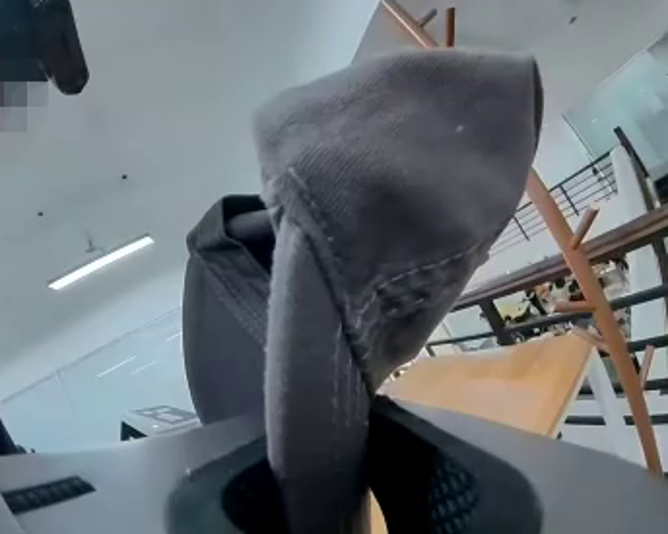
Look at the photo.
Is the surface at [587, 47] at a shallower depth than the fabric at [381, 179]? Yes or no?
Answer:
no
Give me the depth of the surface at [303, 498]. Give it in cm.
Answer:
The camera is 7.1 centimeters from the surface at [303, 498].
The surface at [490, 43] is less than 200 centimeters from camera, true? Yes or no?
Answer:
no
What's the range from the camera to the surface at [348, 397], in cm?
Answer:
About 7.9 centimeters from the camera.
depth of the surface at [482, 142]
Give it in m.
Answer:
0.089 meters, roughly.
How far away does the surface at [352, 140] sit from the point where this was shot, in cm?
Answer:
I'd say 8.3 centimeters.
